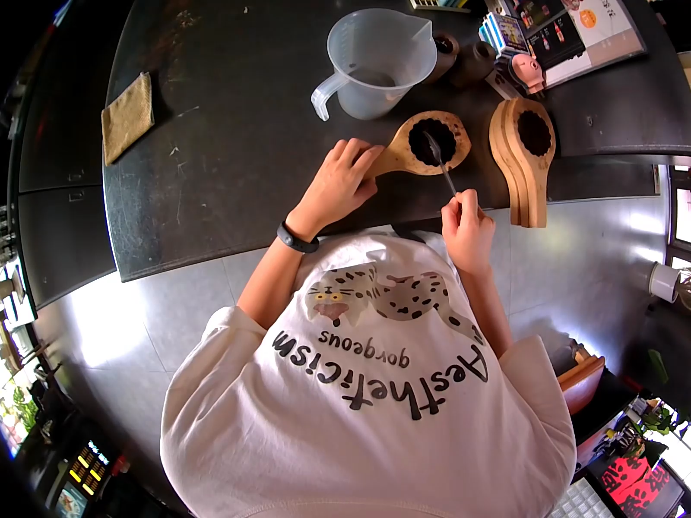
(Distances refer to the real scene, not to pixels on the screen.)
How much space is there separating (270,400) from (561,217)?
1.850 meters

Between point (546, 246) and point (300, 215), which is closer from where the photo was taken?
point (300, 215)

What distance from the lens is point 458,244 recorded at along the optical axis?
320 millimetres

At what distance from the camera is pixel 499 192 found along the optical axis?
0.415 metres

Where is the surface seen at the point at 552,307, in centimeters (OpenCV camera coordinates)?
(157.3, 36.9, 155.0)

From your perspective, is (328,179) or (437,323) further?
(328,179)

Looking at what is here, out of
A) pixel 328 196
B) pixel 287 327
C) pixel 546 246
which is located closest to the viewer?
pixel 287 327

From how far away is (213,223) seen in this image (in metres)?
0.398

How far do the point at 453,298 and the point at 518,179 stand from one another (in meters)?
0.254

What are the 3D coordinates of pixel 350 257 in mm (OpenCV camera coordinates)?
(7, -3, 370)

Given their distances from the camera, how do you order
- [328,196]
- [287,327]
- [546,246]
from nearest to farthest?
1. [287,327]
2. [328,196]
3. [546,246]

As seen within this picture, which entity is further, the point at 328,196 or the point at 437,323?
the point at 328,196

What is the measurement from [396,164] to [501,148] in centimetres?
18.0

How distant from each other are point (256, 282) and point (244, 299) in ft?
0.104

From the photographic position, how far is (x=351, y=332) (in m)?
0.224

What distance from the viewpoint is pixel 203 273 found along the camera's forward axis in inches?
52.28

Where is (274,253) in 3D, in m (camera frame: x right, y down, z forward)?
(-0.097, -0.008, 0.354)

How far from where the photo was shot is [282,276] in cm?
35.9

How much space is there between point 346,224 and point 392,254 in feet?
0.437

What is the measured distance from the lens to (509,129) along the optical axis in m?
0.311

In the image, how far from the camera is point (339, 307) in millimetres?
242

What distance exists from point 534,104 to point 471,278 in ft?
1.029

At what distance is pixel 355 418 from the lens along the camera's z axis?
0.161 m
